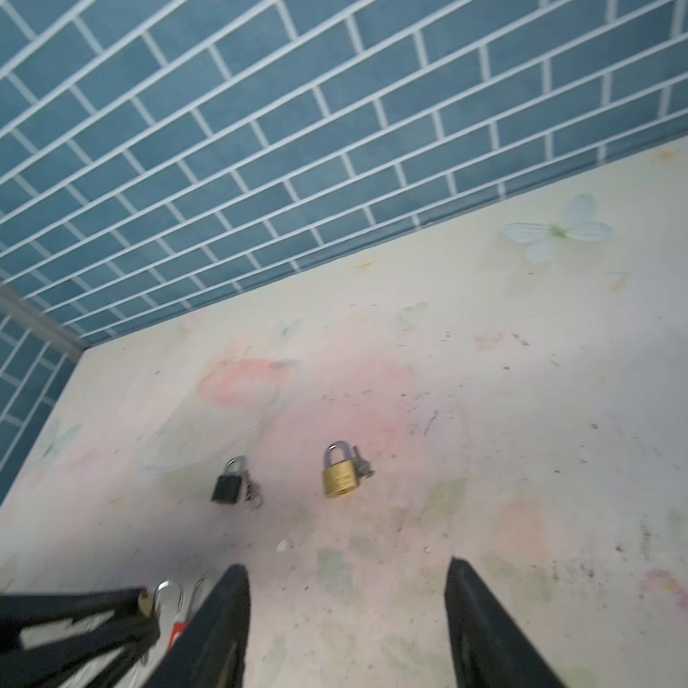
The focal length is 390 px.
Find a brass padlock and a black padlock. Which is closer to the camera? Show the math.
Brass padlock: at (341, 479), depth ≈ 39.1 cm
Black padlock: at (230, 481), depth ≈ 44.7 cm
Compare the depths: 39.1 < 44.7
Closer to the camera: brass padlock
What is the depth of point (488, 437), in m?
0.359
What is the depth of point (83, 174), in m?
0.572
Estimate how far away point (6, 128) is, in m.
0.529
